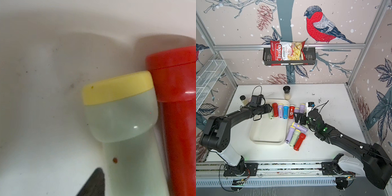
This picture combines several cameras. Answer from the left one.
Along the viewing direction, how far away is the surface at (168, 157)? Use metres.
Around 0.135m

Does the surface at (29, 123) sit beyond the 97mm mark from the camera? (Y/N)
Y

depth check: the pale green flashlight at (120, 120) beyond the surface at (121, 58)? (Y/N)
N

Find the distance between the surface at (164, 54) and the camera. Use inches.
Around 4.6in

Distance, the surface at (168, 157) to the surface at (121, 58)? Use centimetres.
Around 7.9cm

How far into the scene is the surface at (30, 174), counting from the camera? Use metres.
Around 0.145m

